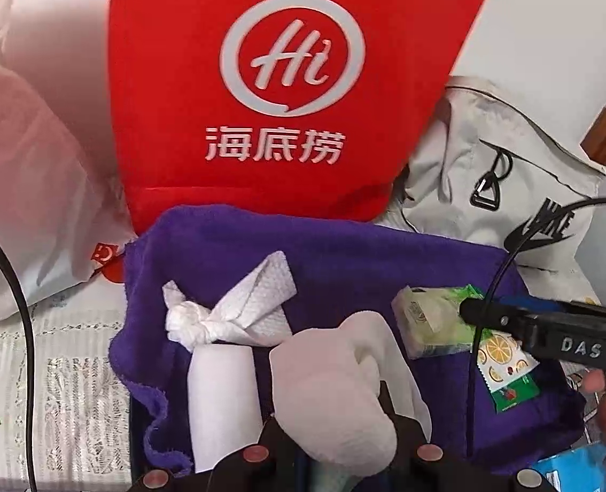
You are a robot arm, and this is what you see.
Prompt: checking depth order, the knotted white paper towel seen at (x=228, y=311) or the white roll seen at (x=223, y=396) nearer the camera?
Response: Going with the white roll.

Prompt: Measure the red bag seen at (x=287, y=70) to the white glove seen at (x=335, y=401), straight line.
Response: I'd say 0.184 meters.

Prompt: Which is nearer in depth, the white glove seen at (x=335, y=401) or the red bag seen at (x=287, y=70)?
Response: The white glove is closer.

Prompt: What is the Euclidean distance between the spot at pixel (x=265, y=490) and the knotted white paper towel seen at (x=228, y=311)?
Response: Roughly 0.145 meters.

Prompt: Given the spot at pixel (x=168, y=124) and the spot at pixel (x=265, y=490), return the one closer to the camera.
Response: Pretty sure it's the spot at pixel (x=265, y=490).

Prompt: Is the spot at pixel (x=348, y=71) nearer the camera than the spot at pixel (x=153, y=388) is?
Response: No.

